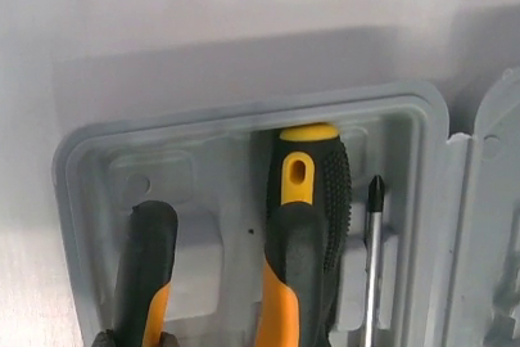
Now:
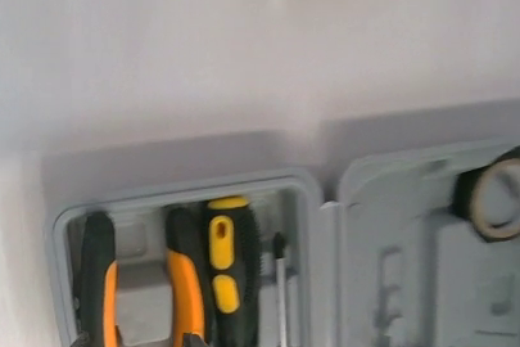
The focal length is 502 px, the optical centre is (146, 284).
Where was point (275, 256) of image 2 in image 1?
[369, 209]
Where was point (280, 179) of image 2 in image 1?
[390, 98]
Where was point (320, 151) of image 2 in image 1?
[450, 56]
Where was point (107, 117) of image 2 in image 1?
[144, 4]
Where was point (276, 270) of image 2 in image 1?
[369, 228]
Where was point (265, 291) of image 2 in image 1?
[351, 254]
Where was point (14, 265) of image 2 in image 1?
[21, 210]
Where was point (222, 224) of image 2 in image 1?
[300, 163]
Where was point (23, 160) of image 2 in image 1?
[29, 67]
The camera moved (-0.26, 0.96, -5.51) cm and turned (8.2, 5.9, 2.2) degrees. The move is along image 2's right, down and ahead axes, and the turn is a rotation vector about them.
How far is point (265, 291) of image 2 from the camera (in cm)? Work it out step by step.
Match in image 1: (351, 254)
Lens distortion: small
Corrected for the turn = (351, 254) rotated by (-8.2, -5.9, -2.2) degrees = (293, 319)
Parallax in x = 293 − 265 = 28 px
Pixels from centre = 293 − 146 = 147 px
Depth = (focal length × move right − pixels from centre × move ahead) / parallax = (502 × (-0.26) − 147 × (-5.51)) / 28 = (-130.52 − (-809.97)) / 28 = 679.45 / 28 = 24.3 cm
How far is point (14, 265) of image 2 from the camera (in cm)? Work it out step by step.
Match in image 1: (21, 210)
Lens distortion: small
Corrected for the turn = (21, 210) rotated by (-8.2, -5.9, -2.2) degrees = (-35, 287)
Parallax in x = -35 − 14 = -49 px
Pixels from centre = -35 − 146 = -181 px
Depth = (focal length × move right − pixels from centre × move ahead) / parallax = (502 × (-0.26) − (-181) × (-5.51)) / (-49) = (-130.52 − 997.31) / (-49) = -1127.83 / (-49) = 23.0 cm
